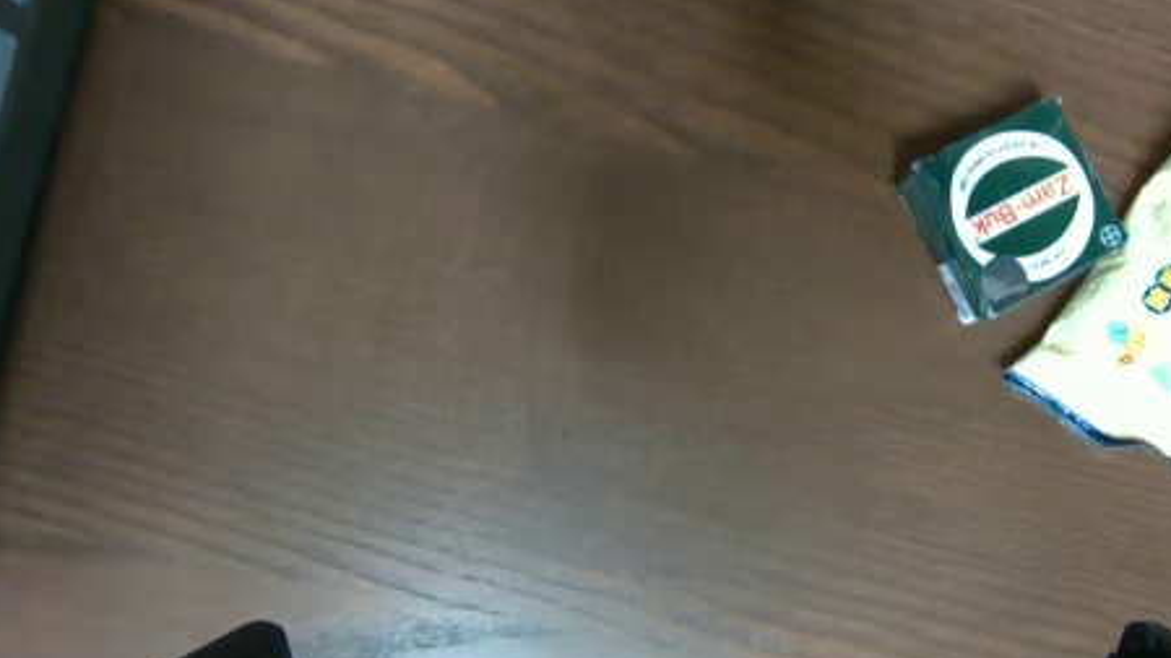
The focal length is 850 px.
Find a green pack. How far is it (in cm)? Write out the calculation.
Position in the image: (1003, 193)
Opposite edges: (929, 250), (1091, 171)
Apparent size = √((1091 − 929)² + (250 − 171)²) = 180 px
Physical size ≈ 6.5 cm
Depth = focal length × physical size / apparent size = 850 × 6.5 / 180 = 30.7 cm
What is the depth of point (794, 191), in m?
0.32
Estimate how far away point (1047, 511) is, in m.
0.33
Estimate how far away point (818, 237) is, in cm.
32.0
